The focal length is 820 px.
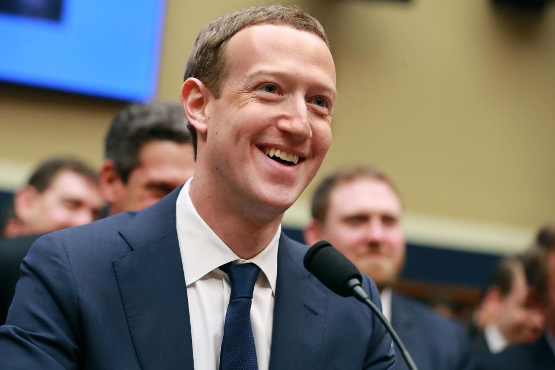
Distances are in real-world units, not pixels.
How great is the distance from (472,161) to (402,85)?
92cm

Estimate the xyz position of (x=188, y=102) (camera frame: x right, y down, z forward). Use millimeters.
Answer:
(-233, -218, 2158)

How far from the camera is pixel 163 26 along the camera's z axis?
6.49 m

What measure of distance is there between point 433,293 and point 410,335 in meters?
3.54

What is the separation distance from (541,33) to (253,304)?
601 centimetres

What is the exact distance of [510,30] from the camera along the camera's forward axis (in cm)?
725

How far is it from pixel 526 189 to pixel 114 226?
597cm

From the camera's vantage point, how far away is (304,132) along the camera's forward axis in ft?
6.54

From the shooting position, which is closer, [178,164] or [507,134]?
[178,164]

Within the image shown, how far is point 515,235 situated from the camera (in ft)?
23.9

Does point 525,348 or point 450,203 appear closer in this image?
point 525,348

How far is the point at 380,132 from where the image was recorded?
23.2 ft

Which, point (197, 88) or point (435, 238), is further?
point (435, 238)

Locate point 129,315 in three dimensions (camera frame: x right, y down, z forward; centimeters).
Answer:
(-34, 30, 187)

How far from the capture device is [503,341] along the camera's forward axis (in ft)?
18.5

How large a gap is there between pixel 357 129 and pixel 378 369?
505cm

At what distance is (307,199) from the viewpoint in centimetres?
679

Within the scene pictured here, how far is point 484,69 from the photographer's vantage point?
7.25 meters

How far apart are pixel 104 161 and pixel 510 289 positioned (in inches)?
139

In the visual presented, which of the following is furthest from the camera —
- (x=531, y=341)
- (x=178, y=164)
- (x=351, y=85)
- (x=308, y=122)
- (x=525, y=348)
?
(x=351, y=85)

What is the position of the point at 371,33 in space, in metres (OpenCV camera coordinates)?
(0.80, -1.29, 6.96)

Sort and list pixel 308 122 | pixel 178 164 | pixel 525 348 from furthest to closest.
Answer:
pixel 525 348 → pixel 178 164 → pixel 308 122

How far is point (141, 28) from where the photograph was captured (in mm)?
6352
